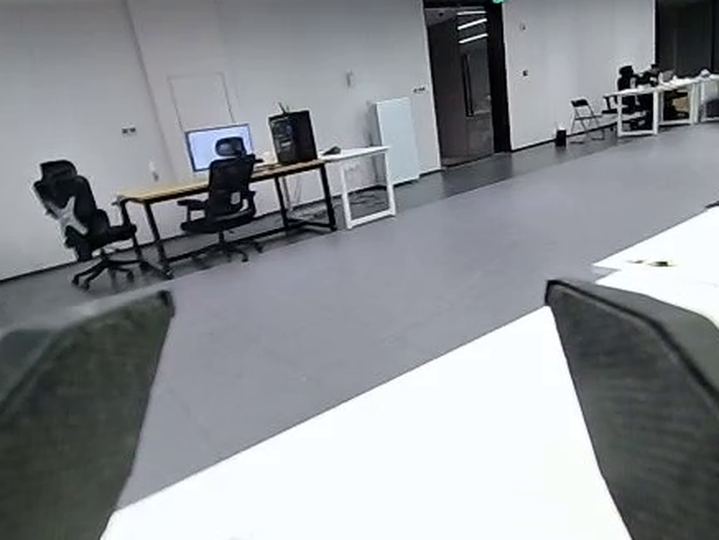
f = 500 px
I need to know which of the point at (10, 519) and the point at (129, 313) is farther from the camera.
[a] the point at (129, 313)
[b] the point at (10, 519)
[a] the point at (129, 313)
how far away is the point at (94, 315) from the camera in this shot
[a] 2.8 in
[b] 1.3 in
[a] 2.8 in
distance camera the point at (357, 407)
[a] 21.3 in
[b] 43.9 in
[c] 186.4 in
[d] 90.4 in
[a] 21.3 in
